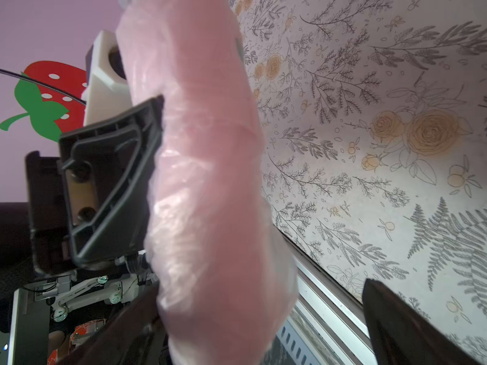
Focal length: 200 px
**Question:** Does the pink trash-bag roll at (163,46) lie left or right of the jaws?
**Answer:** Left!

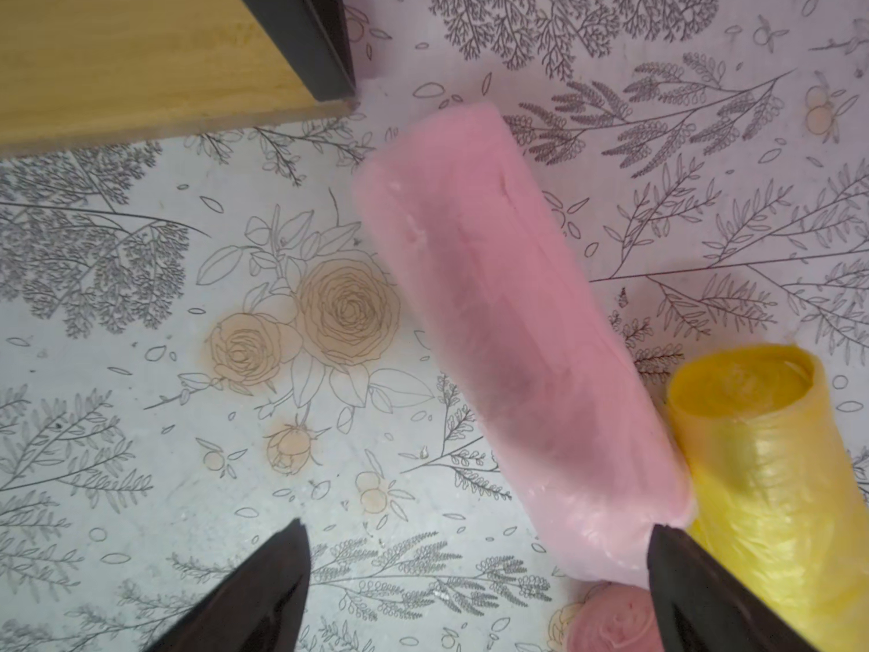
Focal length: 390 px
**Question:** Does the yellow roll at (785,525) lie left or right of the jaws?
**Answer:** Right!

